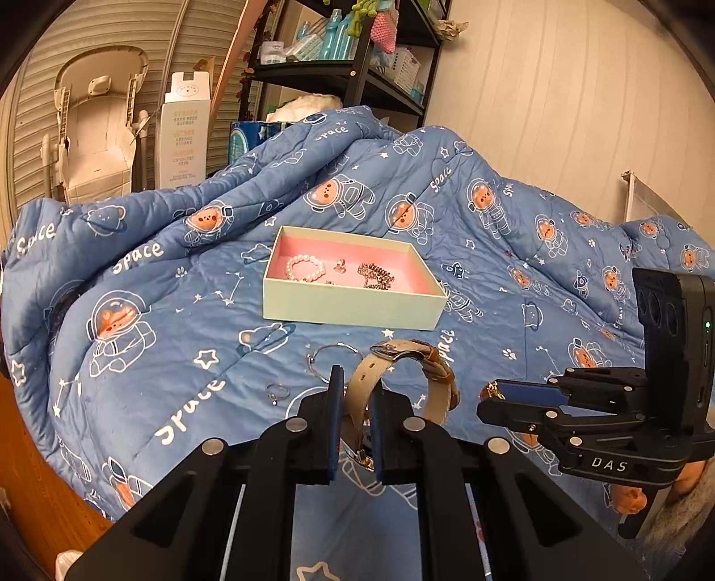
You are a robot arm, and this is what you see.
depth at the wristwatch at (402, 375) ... 25.0 cm
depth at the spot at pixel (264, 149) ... 46.2 cm
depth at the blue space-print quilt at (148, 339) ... 19.6 cm
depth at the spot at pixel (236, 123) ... 52.8 cm
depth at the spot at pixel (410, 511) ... 13.9 cm
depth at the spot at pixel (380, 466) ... 6.5 cm
